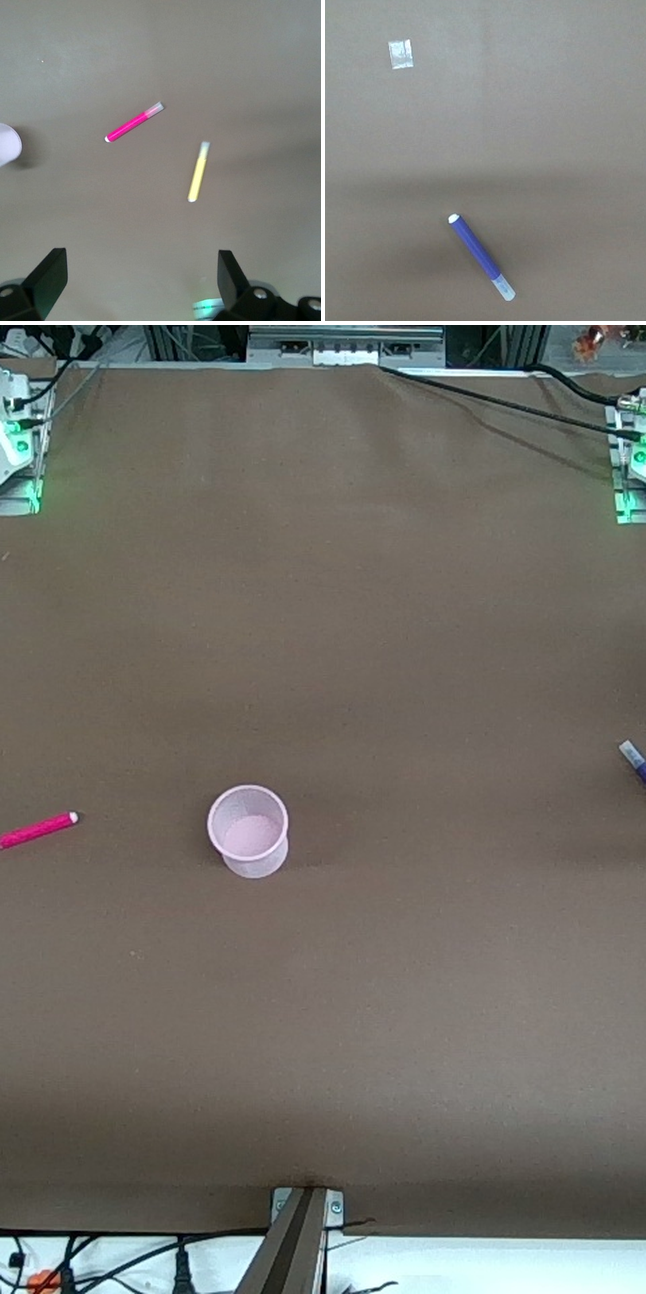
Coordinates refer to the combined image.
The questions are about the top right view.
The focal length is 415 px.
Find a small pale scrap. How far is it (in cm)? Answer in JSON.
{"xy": [401, 55], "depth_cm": 46.9}
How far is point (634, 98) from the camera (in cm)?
48.5
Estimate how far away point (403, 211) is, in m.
0.51
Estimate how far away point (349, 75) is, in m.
0.47
